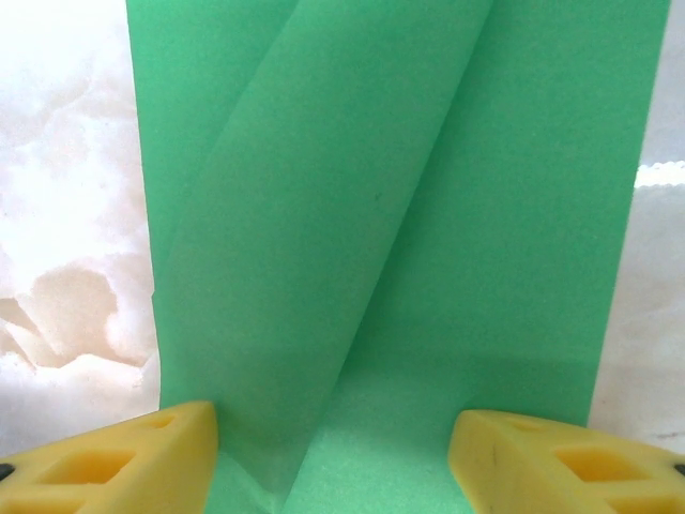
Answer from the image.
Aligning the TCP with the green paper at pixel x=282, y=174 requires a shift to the left.
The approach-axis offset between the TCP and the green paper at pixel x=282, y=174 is 1.1 centimetres.
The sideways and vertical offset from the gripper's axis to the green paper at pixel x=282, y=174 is 1.2 centimetres left and 5.2 centimetres up.
